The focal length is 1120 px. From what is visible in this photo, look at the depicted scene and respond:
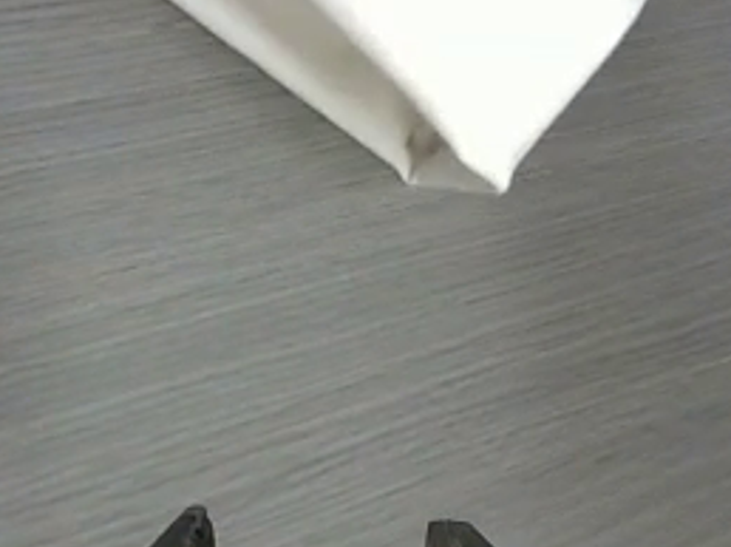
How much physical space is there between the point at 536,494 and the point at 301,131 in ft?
0.469

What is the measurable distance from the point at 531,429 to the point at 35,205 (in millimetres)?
171

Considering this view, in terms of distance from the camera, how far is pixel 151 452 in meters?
0.292

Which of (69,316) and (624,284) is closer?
(69,316)

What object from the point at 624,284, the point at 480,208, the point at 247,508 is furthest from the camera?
the point at 624,284

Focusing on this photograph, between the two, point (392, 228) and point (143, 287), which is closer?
point (143, 287)

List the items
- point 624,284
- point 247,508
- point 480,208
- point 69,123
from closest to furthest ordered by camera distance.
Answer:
point 69,123 → point 247,508 → point 480,208 → point 624,284

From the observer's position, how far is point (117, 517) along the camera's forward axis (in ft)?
0.947

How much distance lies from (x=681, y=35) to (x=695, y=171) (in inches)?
1.76

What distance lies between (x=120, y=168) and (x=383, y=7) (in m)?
0.077

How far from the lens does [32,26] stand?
269 millimetres

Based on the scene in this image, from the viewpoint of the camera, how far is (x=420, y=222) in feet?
1.080

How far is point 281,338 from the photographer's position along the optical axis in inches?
12.18

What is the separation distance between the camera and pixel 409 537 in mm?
337

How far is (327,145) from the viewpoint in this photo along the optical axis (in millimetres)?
311

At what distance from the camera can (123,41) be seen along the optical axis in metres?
0.281

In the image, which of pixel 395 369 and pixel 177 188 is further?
pixel 395 369

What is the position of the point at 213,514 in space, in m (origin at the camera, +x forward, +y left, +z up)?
(0.303, 0.042, -0.067)

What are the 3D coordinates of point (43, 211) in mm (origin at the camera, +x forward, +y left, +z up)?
(274, 78, 15)

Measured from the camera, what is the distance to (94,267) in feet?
0.921

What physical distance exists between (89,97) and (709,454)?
9.94 inches

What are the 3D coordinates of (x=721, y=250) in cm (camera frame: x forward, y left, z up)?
(39.2, -12.4, 0.7)

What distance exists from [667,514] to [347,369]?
146mm
